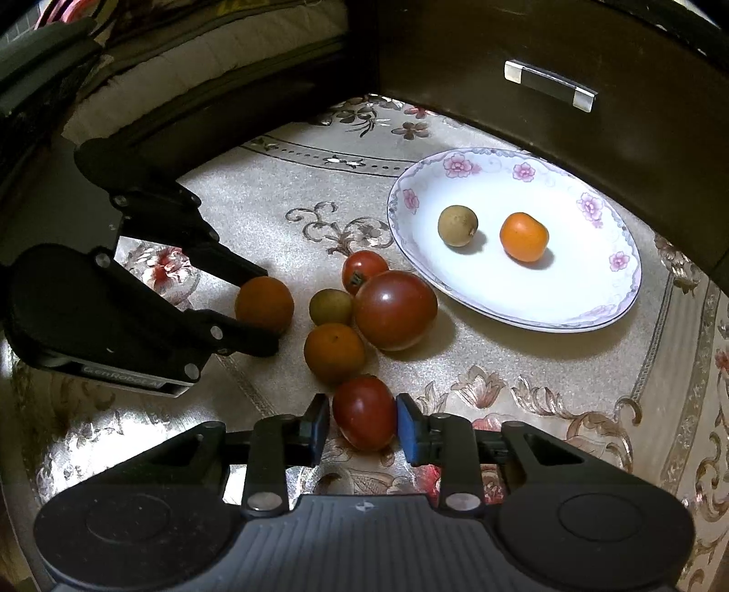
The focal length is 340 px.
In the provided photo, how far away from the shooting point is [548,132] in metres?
0.258

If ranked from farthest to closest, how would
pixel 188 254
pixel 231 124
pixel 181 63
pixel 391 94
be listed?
1. pixel 391 94
2. pixel 231 124
3. pixel 181 63
4. pixel 188 254

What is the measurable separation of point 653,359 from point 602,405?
64 mm

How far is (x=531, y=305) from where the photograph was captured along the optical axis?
18.8 cm

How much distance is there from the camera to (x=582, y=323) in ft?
0.493

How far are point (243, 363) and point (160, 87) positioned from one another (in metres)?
0.300

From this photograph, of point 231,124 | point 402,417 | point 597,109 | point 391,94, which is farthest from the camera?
point 391,94

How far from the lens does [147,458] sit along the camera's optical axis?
0.060 metres

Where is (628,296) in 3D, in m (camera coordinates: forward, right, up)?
(0.156, 0.155, 0.014)

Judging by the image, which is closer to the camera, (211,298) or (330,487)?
(330,487)

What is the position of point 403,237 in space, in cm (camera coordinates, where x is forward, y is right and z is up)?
(19.6, 2.2, 4.9)

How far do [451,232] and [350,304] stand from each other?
8.0 centimetres

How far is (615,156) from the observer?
0.219m

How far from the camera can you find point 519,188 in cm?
24.5

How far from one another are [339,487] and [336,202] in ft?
0.682

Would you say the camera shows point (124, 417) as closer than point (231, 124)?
Yes

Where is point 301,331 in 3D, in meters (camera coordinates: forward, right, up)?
(0.195, -0.038, -0.006)

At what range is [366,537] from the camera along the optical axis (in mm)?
44

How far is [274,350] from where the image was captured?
7.17 inches

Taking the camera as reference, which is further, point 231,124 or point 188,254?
point 231,124

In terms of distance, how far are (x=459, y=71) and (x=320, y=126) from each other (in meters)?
0.171

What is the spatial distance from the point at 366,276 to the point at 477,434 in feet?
0.387

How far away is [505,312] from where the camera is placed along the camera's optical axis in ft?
0.608
